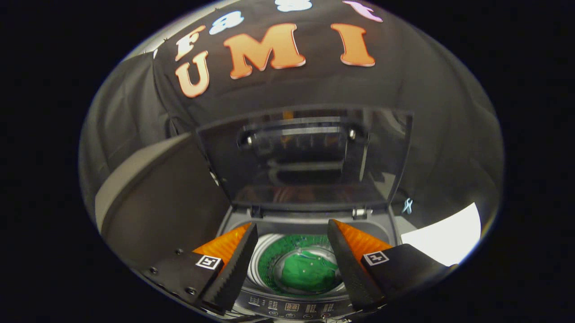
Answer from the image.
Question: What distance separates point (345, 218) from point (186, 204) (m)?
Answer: 0.333 m

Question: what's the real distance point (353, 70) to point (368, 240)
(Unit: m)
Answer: 0.693 m

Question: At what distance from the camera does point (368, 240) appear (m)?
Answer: 0.096 m

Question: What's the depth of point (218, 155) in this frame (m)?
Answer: 0.254 m

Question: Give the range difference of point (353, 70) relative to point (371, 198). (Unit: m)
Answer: 0.203 m

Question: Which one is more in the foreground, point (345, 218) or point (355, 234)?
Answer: Point (355, 234)

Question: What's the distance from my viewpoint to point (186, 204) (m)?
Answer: 0.243 m

